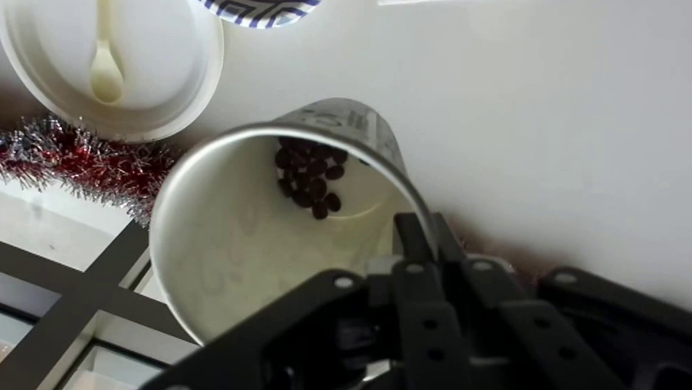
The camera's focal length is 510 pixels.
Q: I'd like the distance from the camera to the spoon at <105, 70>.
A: The distance from the camera to the spoon at <105, 70> is 50.8 centimeters.
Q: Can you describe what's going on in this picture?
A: A black gripper is at the rim of a tilted cup that has some dark, bean-like pieces inside, above a white surface. Nearby are a white plate with a pale spoon on it, part of a blue-and-white patterned item, and a strand of red and silver tinsel. A dark frame with pale panels shows in the lower left.
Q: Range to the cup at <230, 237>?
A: In camera coordinates, the cup at <230, 237> has a depth of 20.0 centimeters.
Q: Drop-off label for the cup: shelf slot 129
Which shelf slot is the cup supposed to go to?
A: The cup should go to shelf slot 129.
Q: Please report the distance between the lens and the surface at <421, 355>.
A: The surface at <421, 355> is at a depth of 9.0 centimeters.
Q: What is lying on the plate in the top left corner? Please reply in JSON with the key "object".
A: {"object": "spoon"}
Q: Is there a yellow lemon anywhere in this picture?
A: No, there is no yellow lemon in view.
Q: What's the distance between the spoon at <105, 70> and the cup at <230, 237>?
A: The real-world distance between the spoon at <105, 70> and the cup at <230, 237> is approximately 39.3 centimeters.
